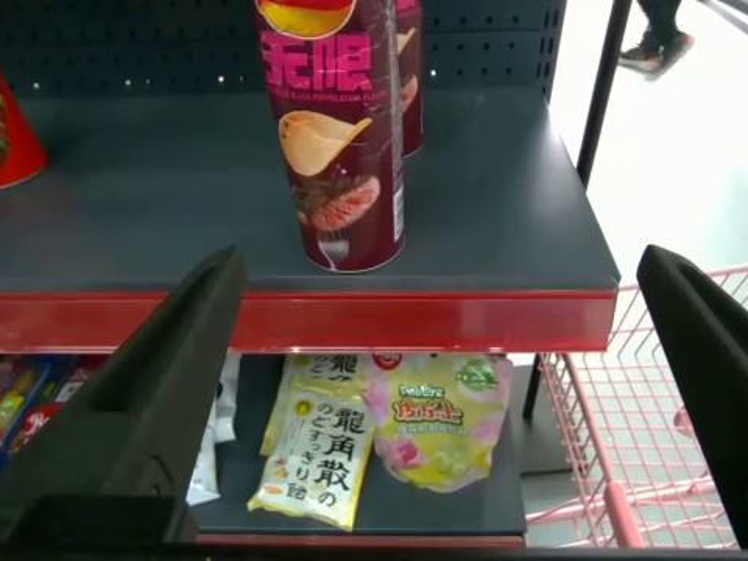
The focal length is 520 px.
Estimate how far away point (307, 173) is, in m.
0.271
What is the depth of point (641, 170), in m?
2.222
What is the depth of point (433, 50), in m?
0.503
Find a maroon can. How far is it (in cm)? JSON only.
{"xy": [328, 38], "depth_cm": 22.2}
